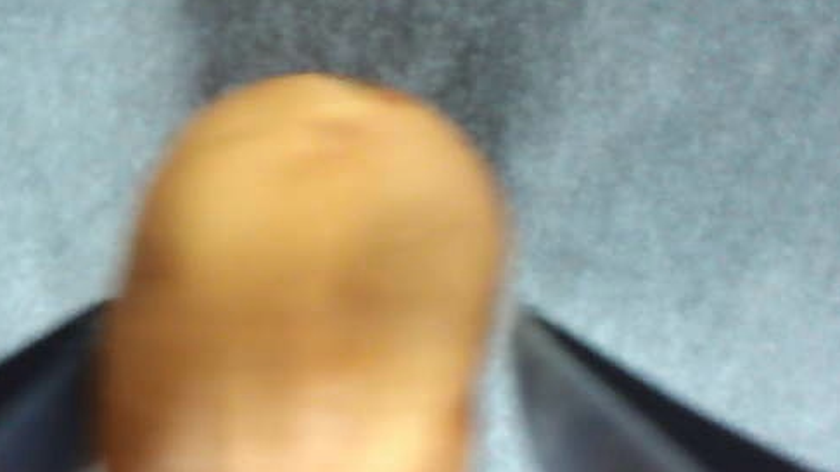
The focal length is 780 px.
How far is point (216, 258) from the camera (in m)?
0.10
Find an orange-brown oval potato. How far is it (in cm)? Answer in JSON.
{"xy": [298, 324], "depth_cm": 9.9}
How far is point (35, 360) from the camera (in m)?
0.10
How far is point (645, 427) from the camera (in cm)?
9.2
